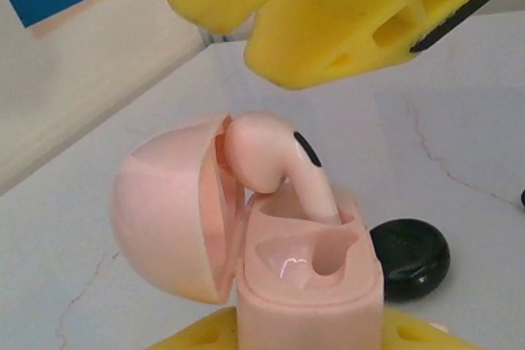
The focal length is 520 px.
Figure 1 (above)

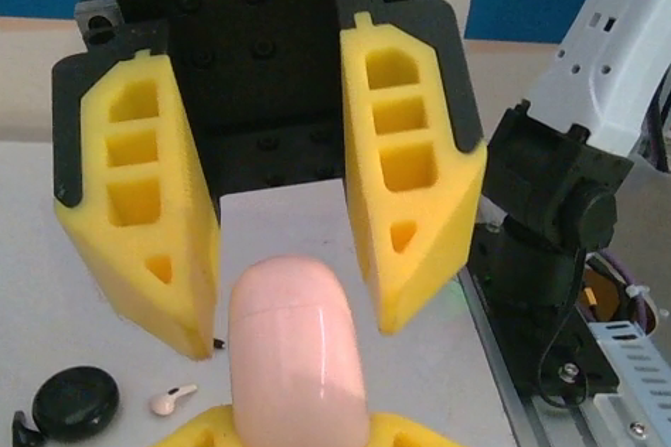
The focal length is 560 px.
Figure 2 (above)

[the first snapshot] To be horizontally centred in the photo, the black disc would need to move left.
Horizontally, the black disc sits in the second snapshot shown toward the left.
